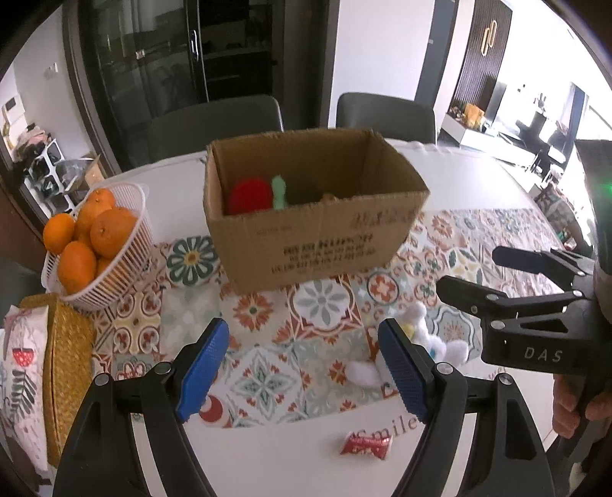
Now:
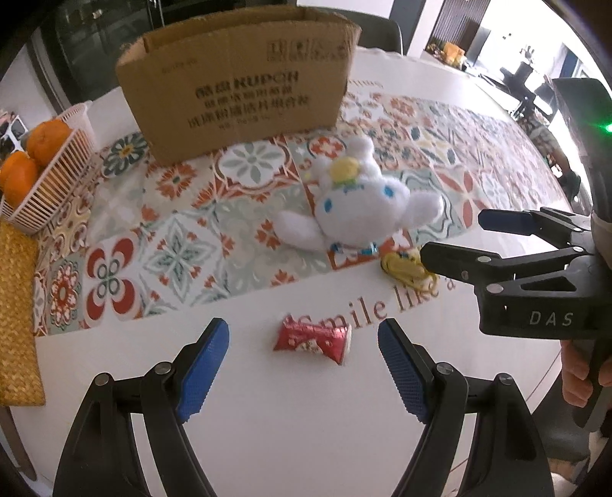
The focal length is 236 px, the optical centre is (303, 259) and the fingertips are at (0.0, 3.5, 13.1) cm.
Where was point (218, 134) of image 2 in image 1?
[294, 276]
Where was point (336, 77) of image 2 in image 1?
[401, 233]
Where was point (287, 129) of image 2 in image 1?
[350, 269]
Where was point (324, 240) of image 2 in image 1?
[381, 381]
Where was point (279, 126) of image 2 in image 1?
[345, 269]
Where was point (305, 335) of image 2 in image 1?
[364, 445]
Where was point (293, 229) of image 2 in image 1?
[361, 378]
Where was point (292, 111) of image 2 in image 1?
[359, 259]
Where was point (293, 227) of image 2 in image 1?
[361, 377]
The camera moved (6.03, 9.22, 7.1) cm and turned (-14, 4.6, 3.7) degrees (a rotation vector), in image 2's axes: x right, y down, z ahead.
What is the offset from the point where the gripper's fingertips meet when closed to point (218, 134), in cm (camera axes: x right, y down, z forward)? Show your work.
Match in image 1: (294, 276)
Lens distortion: too large to triangulate
Depth ≈ 23.0 cm
Right of the camera ≈ -9.8 cm
Down from the camera ≈ -14.4 cm
Offset = (right, down, depth) − fingertips = (-9.8, -14.4, 23.0) − (0.0, 3.5, 13.1) = (-9.8, -17.9, 9.9) cm
Is that point where the fingertips would close? no
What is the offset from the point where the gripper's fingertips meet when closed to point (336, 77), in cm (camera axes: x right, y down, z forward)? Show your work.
Match in image 1: (401, 233)
Lens distortion: too large to triangulate
Depth ≈ 19.8 cm
Right of the camera ≈ 3.6 cm
Down from the camera ≈ -20.0 cm
Offset = (right, down, depth) − fingertips = (3.6, -20.0, 19.8) − (0.0, 3.5, 13.1) = (3.6, -23.5, 6.7) cm
Is that point where the fingertips would close? no
